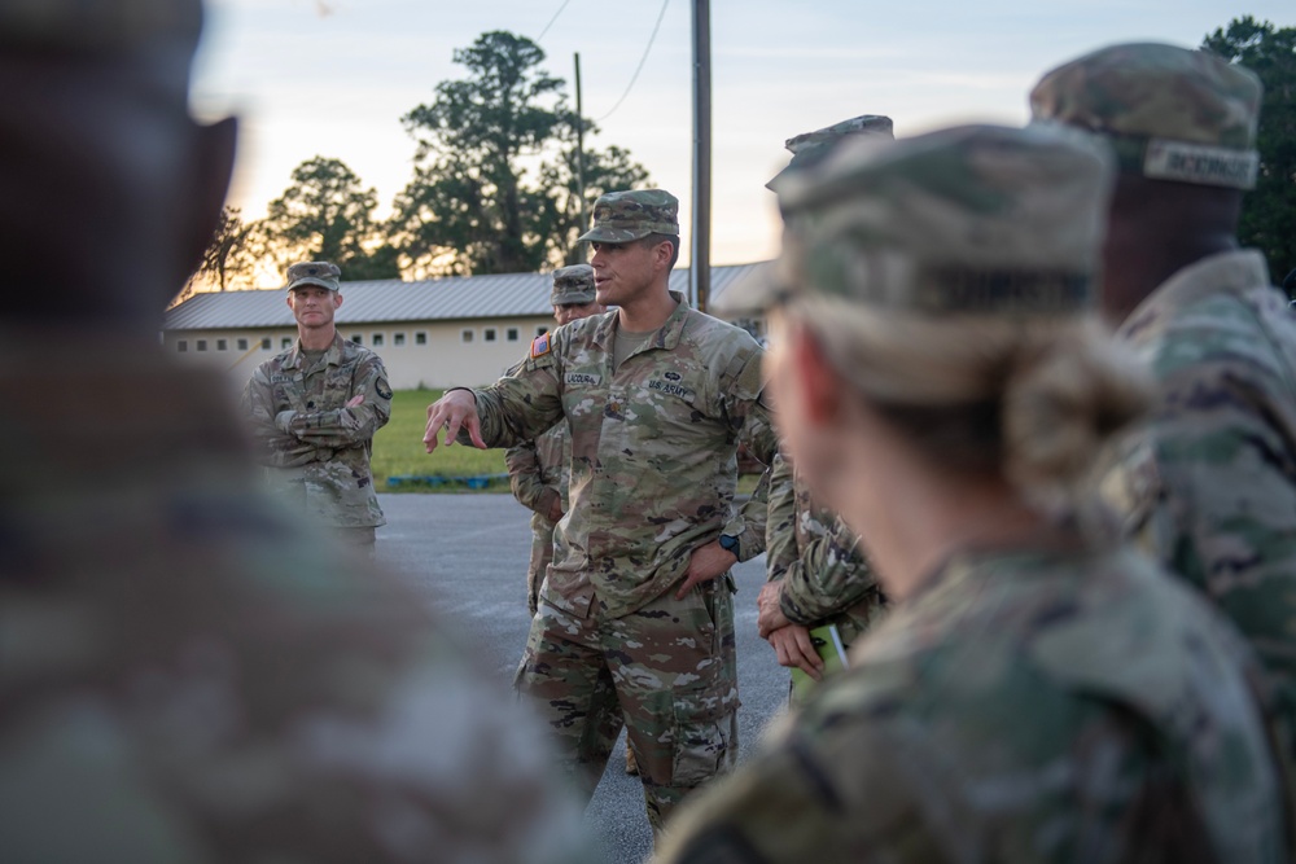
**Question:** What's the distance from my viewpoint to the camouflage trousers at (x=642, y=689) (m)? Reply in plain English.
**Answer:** 4.50 m or so.

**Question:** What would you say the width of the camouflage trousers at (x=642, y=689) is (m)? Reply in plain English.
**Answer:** Best guess: 0.48 m.

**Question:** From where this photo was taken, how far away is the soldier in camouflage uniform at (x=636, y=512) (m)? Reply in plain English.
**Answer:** Somewhere near 4.61 m.

